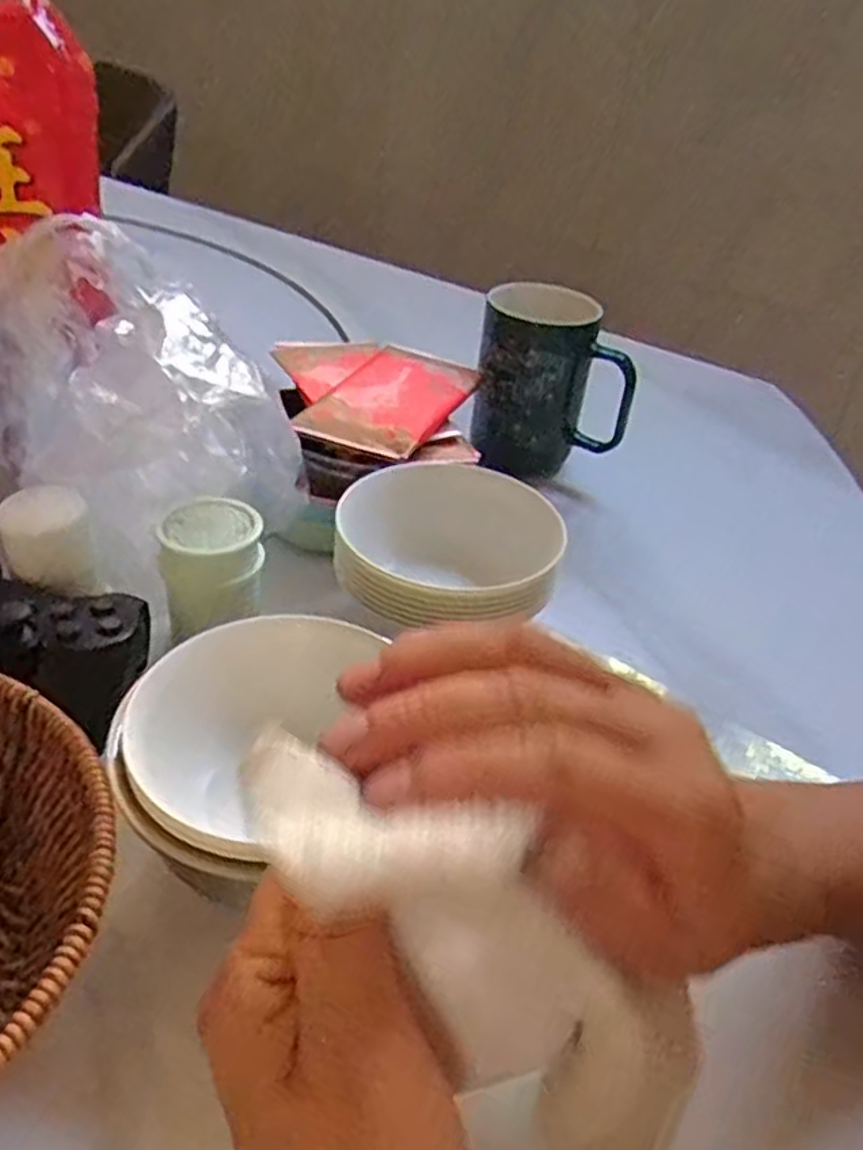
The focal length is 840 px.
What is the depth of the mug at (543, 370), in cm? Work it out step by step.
Opposite edges: (537, 282), (537, 482)
True size ≈ 14.1 cm
Size in the image = 482 − 282 = 200 px
Depth = focal length × true size ÷ size in the image = 840 × 14.1 ÷ 200 = 59.2 cm
